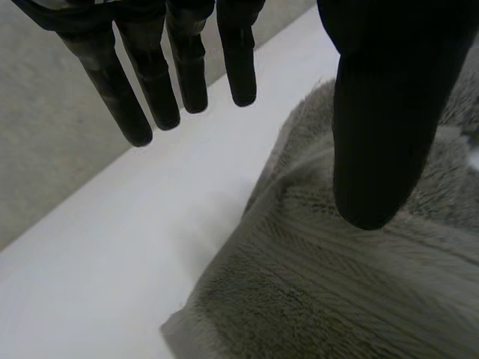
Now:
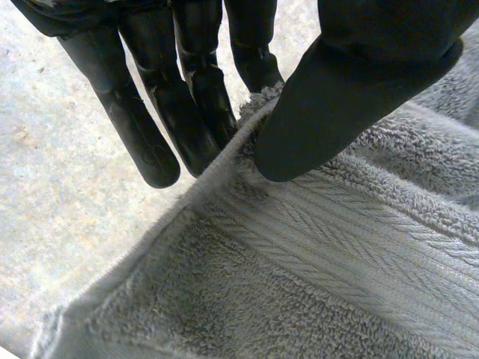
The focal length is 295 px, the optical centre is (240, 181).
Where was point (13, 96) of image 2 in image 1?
out of view
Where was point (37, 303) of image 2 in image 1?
out of view
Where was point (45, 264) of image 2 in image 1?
out of view
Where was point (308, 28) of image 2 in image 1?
out of view
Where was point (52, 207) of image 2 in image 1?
out of view
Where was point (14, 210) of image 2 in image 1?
out of view
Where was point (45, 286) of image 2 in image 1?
out of view
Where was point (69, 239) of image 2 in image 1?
out of view
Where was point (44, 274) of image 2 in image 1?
out of view
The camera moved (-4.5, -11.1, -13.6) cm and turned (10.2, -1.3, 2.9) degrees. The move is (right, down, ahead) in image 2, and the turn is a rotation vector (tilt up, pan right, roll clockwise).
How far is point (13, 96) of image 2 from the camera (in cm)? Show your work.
Match in image 1: out of view, so can't triangulate
Depth ≈ 58.1 cm
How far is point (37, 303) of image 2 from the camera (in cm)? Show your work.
Match in image 1: out of view, so can't triangulate
Depth ≈ 64.0 cm
